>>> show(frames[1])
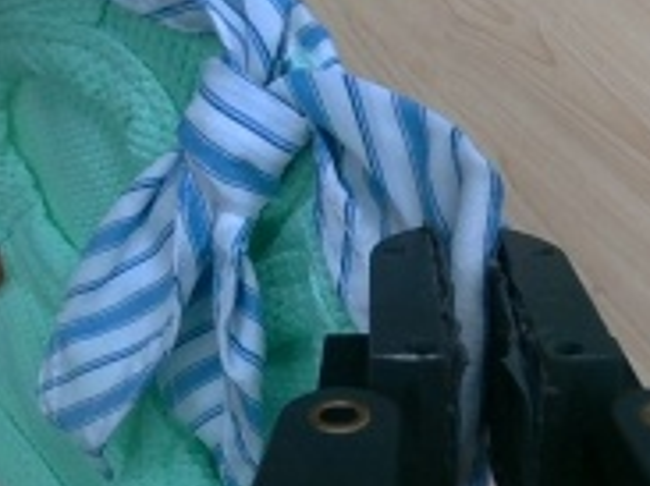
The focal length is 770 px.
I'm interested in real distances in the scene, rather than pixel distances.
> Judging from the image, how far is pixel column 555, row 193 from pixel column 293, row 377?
About 7 inches.
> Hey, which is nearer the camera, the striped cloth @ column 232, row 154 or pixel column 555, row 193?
The striped cloth @ column 232, row 154.
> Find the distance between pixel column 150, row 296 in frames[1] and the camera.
About 5 inches.
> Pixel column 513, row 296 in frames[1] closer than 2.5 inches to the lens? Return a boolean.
False
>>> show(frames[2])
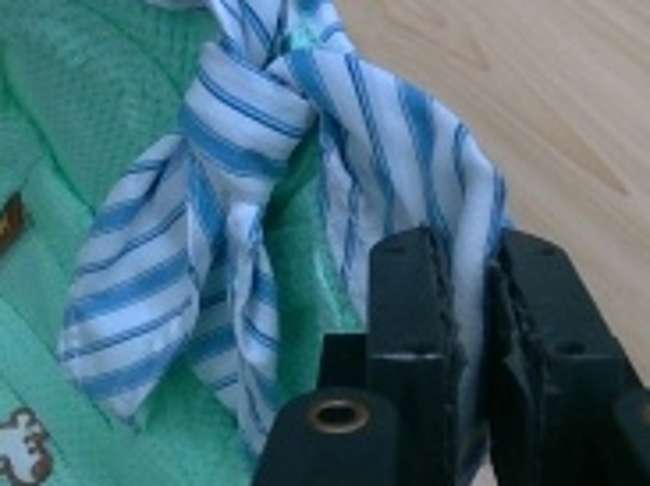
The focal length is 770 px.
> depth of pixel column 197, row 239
About 5 inches.
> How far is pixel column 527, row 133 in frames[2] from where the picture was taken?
About 11 inches.
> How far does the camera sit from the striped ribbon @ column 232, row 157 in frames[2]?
About 4 inches.
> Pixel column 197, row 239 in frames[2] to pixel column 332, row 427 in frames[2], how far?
About 2 inches.
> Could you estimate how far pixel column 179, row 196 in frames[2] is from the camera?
About 5 inches.
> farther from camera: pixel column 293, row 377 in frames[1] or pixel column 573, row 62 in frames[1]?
Pixel column 573, row 62 in frames[1].
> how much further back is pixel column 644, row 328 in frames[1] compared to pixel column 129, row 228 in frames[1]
About 5 inches.
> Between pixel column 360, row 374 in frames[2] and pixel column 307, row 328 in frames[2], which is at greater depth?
Pixel column 307, row 328 in frames[2].
